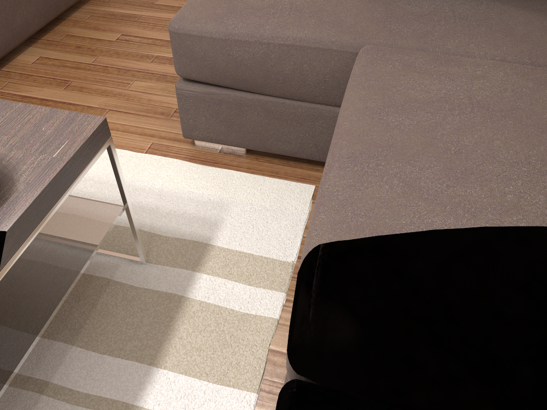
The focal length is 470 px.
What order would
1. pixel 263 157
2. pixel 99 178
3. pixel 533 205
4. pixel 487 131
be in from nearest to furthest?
pixel 533 205
pixel 487 131
pixel 99 178
pixel 263 157

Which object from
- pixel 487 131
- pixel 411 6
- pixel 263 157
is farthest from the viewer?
pixel 263 157

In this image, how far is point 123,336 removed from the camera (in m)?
1.33

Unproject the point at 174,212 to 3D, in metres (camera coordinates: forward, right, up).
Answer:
(1.67, -0.35, -0.03)

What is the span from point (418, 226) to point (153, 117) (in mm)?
1508

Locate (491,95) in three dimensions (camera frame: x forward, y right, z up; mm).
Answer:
(1182, 543, 274)

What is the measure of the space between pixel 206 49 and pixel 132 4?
166cm

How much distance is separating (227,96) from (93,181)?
0.60 metres

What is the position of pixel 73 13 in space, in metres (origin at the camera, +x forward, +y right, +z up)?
(2.82, -1.19, 1.14)

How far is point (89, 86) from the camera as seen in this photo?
88.8 inches

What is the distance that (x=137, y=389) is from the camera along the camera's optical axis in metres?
1.22

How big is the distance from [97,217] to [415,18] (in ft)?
3.73

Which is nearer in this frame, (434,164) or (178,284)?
(434,164)

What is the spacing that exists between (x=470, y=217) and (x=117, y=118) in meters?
1.64

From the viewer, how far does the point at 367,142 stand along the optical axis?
3.48ft

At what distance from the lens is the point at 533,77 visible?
1.28 m

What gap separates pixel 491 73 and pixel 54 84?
1.92 meters

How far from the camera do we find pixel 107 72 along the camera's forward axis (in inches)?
92.4

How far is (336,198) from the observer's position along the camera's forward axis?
37.3 inches

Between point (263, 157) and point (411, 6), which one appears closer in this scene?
point (411, 6)

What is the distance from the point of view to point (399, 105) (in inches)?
45.5

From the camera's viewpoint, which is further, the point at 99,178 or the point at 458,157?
the point at 99,178

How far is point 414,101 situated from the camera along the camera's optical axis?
1.16m
